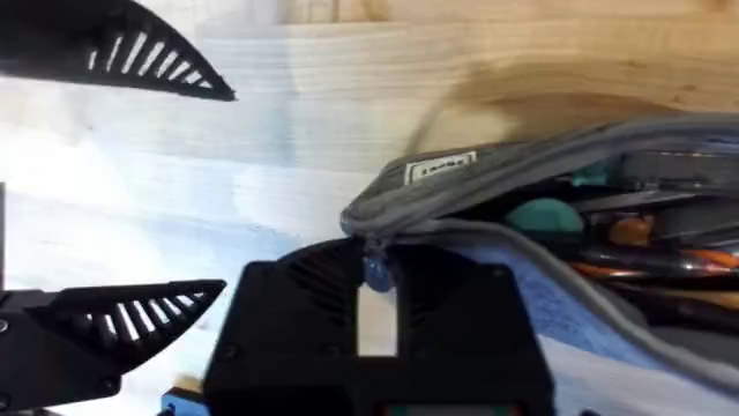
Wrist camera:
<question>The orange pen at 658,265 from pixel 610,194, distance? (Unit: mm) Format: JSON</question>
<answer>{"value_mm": 43}</answer>
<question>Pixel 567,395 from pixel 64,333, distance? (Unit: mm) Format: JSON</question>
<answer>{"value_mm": 268}</answer>
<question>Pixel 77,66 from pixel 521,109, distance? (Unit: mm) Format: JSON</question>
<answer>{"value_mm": 211}</answer>
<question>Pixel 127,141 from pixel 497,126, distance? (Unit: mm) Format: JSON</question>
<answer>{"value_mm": 281}</answer>
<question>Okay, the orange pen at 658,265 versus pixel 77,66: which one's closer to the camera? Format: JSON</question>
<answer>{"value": "pixel 77,66"}</answer>
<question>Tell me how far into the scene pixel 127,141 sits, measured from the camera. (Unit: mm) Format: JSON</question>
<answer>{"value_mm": 333}</answer>
